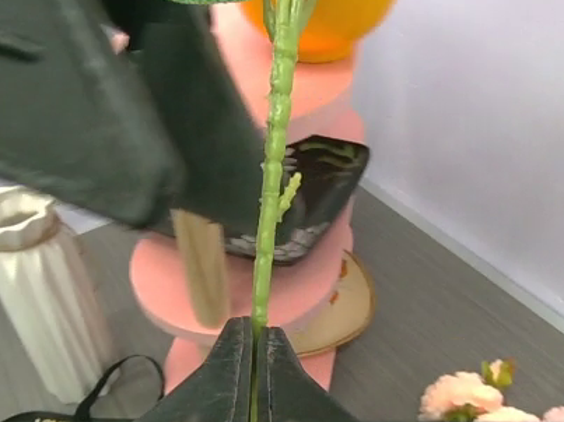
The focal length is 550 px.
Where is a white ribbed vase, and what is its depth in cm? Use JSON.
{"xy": [41, 278], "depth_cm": 47.1}
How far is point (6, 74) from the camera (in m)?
0.10
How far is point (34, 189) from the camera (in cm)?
9.7
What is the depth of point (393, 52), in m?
0.74
